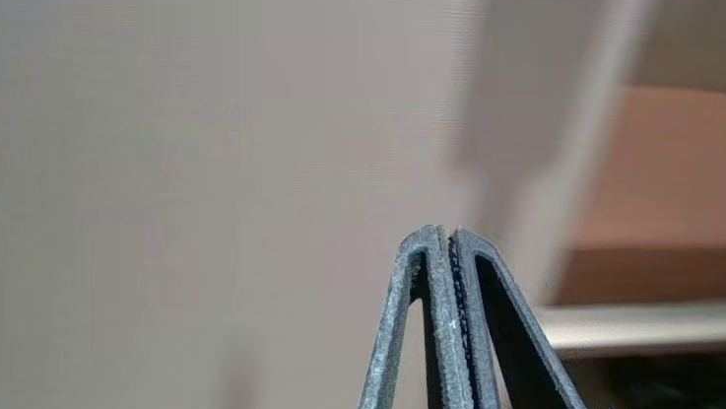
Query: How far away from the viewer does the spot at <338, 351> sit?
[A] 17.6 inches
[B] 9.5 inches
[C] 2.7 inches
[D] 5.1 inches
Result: A
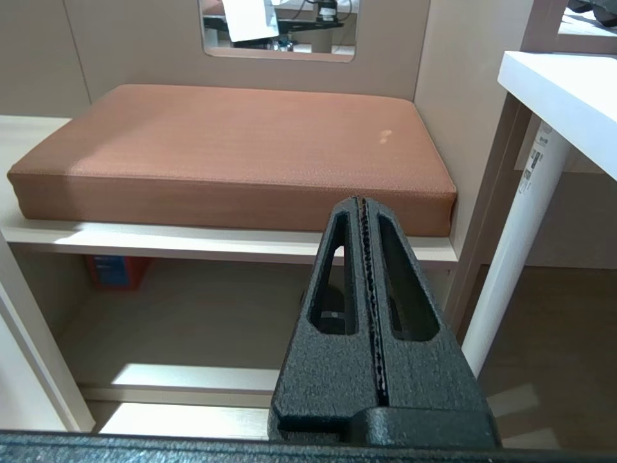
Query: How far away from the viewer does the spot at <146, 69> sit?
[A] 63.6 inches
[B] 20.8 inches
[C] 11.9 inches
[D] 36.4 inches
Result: D
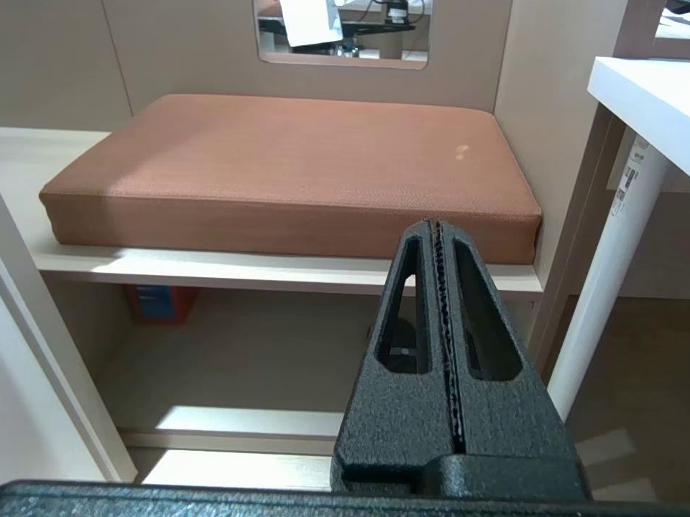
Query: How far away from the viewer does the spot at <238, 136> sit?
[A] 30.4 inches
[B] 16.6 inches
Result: A
